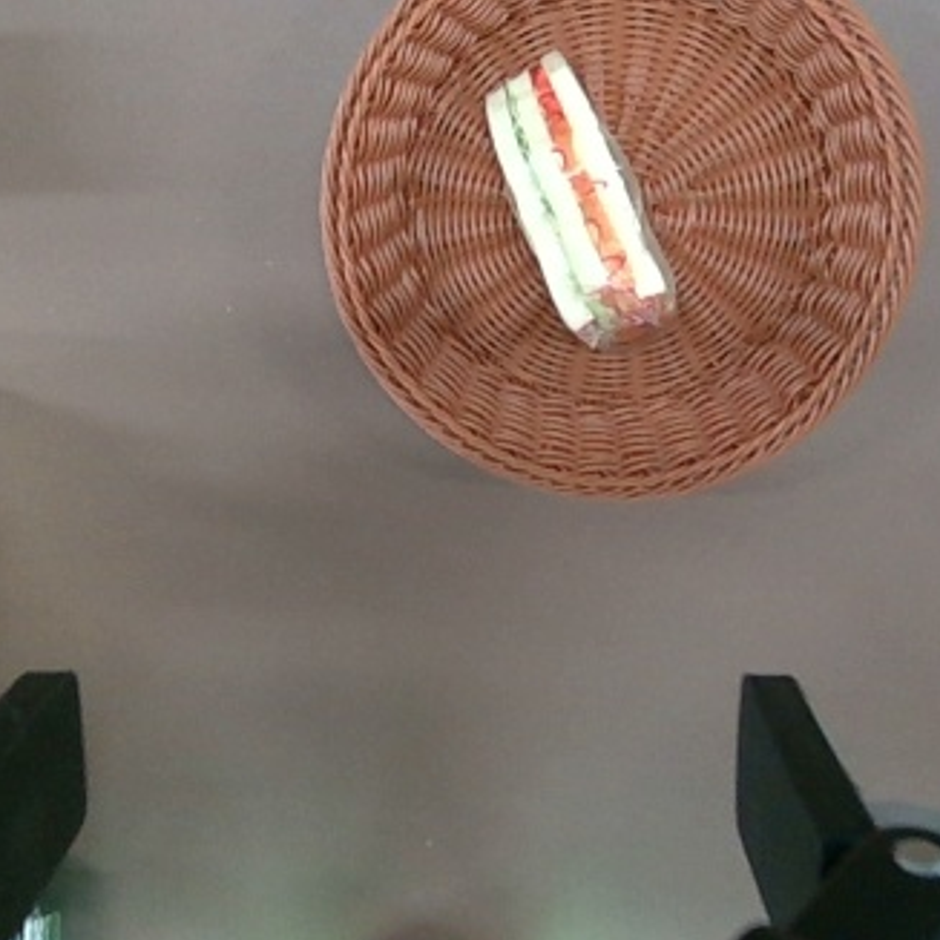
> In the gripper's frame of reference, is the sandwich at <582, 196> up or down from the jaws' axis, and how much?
Move 56 mm up.
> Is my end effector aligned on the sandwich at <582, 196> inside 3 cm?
No
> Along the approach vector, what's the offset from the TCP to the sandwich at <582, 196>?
About 356 mm, forward only.
